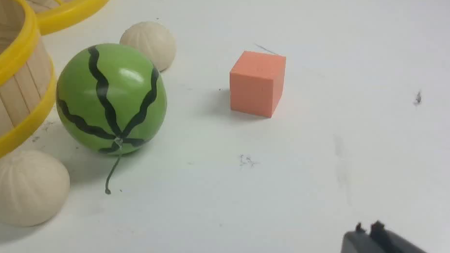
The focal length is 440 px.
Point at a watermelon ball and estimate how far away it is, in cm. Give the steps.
Pixel: (110, 99)
Opposite edges: (81, 51), (141, 146)
Size in pixels = √((141 − 81)² + (146 − 51)²) = 112 px
True size ≈ 7.2 cm
Depth = focal length × true size / size in pixels = 440 × 7.2 / 112 = 28.3 cm
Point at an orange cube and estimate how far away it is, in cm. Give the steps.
Pixel: (257, 72)
Opposite edges: (252, 113), (260, 53)
Size in pixels = √((260 − 252)² + (113 − 53)²) = 61 px
True size ≈ 4.7 cm
Depth = focal length × true size / size in pixels = 440 × 4.7 / 61 = 33.9 cm
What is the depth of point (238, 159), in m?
0.306
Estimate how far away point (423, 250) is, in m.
0.242
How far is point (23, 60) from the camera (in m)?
0.319
